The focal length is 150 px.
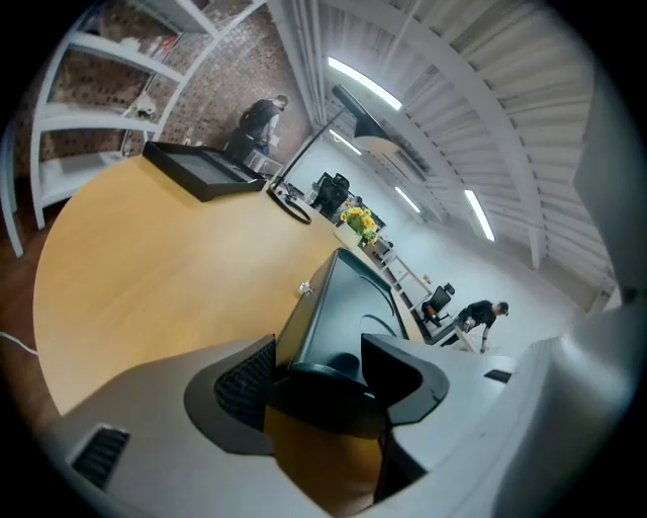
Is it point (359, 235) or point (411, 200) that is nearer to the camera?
point (359, 235)

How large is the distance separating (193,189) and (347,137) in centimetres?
509.5

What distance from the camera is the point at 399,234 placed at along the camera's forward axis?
4.859 metres

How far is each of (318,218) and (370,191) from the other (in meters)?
4.458

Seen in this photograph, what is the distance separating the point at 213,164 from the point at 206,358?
20.61 inches

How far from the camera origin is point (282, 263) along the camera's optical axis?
27.0 centimetres

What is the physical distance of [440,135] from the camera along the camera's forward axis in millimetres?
1805

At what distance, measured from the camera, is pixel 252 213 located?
1.083 ft

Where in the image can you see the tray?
(349, 298)

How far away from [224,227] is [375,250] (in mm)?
5161

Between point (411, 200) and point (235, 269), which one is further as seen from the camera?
point (411, 200)

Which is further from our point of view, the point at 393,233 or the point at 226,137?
the point at 393,233

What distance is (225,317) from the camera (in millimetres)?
132

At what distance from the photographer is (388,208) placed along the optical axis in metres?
4.630

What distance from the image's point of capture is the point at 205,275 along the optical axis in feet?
0.484

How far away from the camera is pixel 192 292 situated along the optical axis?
4.83 inches

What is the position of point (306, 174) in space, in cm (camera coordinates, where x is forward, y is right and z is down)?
(451.6, -53.0, -266.7)

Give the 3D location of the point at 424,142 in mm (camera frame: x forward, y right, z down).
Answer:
(2183, 1914, -2208)
